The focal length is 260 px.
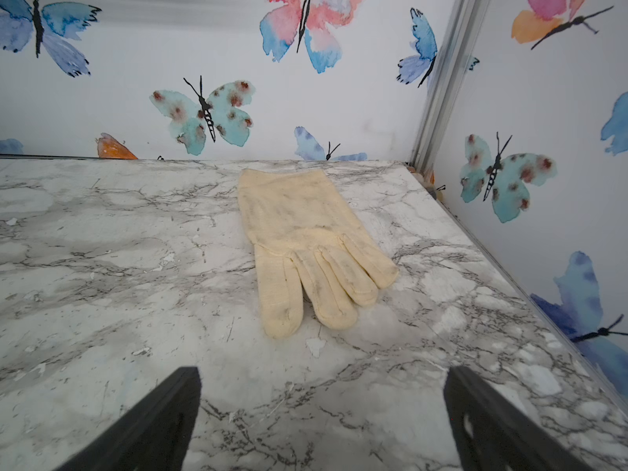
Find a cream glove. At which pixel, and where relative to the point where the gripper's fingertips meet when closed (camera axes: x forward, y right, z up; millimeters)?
[304,244], offset (173, -10, 41)

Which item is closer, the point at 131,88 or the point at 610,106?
the point at 610,106

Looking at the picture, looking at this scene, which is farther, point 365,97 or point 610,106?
point 365,97

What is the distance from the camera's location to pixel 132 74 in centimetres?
37.0

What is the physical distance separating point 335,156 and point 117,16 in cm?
34.3

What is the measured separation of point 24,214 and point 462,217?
1.845 feet

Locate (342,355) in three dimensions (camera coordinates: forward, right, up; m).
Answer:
(0.201, 0.021, -0.085)

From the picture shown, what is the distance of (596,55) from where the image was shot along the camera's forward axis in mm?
246

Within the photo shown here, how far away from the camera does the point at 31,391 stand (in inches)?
6.60

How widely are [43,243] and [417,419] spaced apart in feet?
1.180

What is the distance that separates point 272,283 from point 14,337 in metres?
0.186

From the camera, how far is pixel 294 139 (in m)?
0.441

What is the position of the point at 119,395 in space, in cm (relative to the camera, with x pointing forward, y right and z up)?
(16.9, -12.4, -9.5)

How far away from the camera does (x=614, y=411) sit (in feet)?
0.610

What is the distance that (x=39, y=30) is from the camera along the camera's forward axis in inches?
13.13

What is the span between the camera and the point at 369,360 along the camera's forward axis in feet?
0.652

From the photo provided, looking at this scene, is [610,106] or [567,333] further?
[567,333]

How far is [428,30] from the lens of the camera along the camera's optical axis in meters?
0.379
